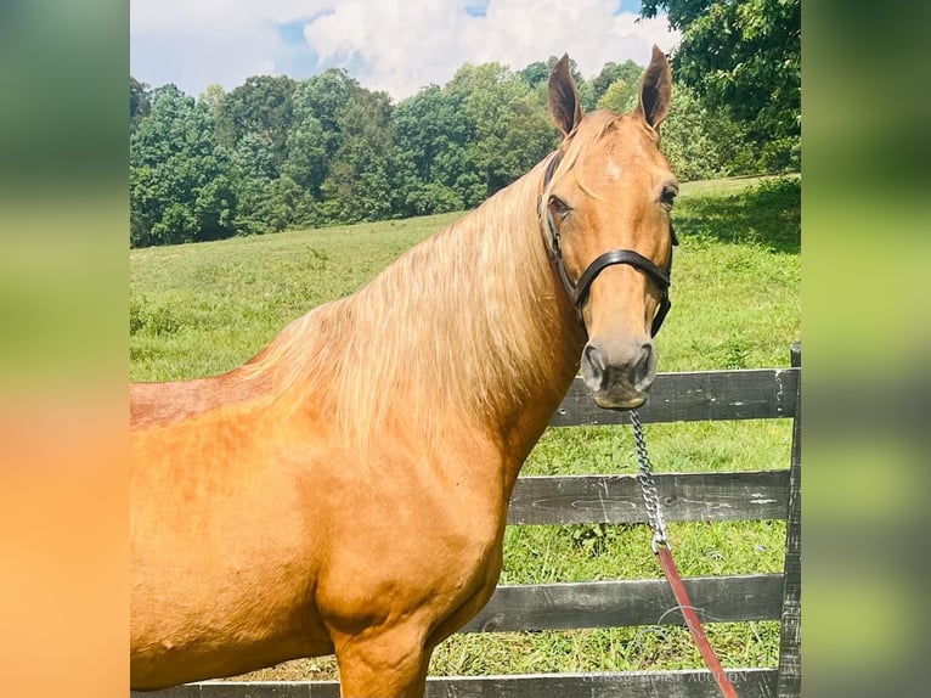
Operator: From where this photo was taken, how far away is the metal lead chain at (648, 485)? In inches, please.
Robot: The depth is 106.4 in.
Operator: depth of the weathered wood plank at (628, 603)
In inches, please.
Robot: Maybe 123.0 in.
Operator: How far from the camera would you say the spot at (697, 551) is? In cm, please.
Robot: Estimated at 338.3 cm.
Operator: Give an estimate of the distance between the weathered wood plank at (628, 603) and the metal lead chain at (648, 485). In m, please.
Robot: Straight line: 0.579 m.
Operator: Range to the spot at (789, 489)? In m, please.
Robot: That's 3.126 m.
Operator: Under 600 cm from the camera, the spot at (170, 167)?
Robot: yes
